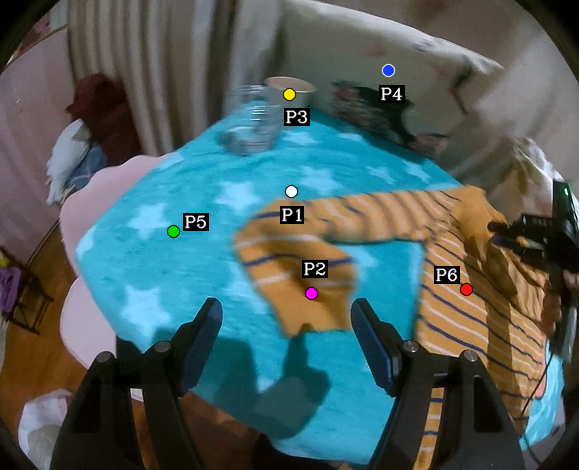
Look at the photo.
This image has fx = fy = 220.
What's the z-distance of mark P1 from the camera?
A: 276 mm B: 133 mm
A: 276 mm
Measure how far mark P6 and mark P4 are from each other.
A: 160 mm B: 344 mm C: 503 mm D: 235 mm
B: 344 mm
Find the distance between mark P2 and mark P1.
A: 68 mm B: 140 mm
B: 140 mm
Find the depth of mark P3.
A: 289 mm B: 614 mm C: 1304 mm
A: 289 mm
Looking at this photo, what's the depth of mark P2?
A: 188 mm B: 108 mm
A: 188 mm
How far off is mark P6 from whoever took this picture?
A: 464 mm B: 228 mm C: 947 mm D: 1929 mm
B: 228 mm
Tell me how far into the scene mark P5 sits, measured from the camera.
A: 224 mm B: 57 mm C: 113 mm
A: 224 mm
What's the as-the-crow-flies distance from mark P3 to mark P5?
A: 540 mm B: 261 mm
B: 261 mm
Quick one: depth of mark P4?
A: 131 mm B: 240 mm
B: 240 mm
